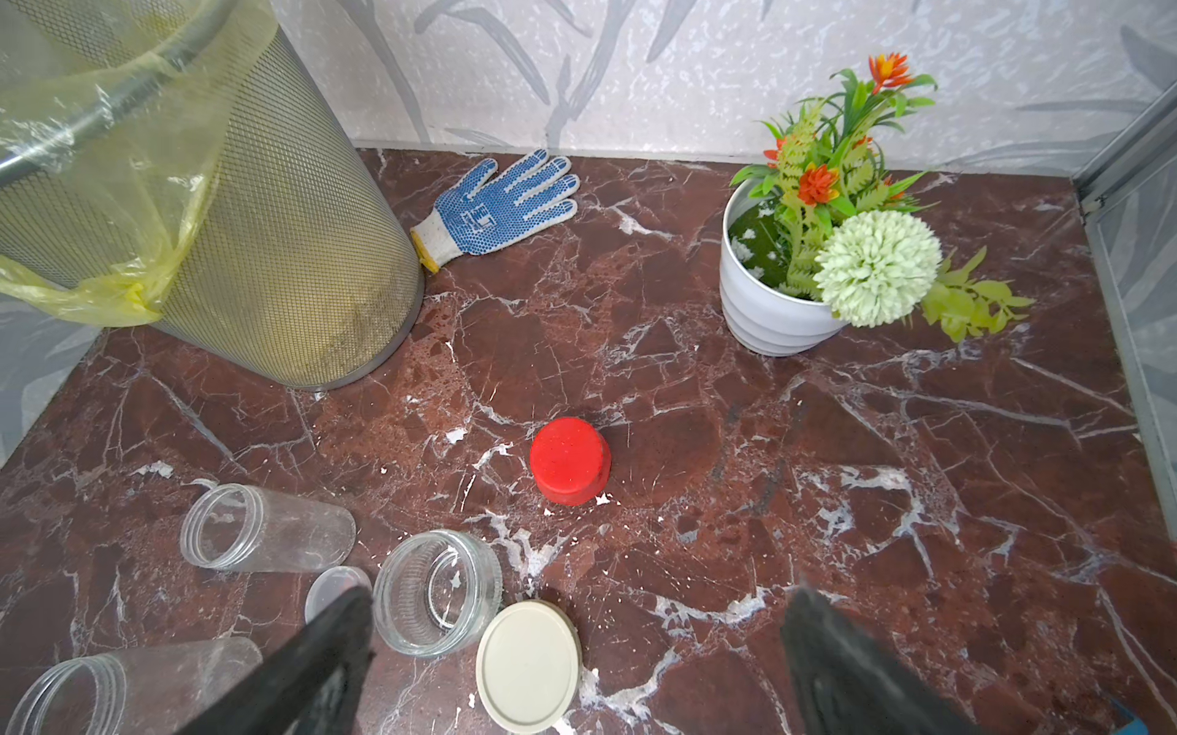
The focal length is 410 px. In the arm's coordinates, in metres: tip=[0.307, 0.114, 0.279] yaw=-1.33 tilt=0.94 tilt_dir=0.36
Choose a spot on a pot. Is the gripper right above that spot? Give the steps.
Pot: pixel (778, 325)
Going straight down, the gripper lands at: (631, 599)
Offset right in the image ≈ 0.129 m
Offset up in the image ≈ 0.180 m
Image right, in the arm's axes = (cos(yaw), sin(yaw)) = (cos(-1.33), sin(-1.33)) = (0.238, -0.971)
Image up, in the arm's axes = (-sin(yaw), cos(yaw)) = (0.971, 0.238)
Move = offset right × image right + offset up × image up = 0.129 × (0.238, -0.971) + 0.180 × (0.971, 0.238) = (0.205, -0.082) m
Goal = tip + move = (0.307, 0.114) + (0.205, -0.082) = (0.512, 0.032) m
Distance to move = √(0.205² + (-0.082)²) = 0.221 m
Lined up (within 0.02 m)? 0.221 ≥ 0.02, so no
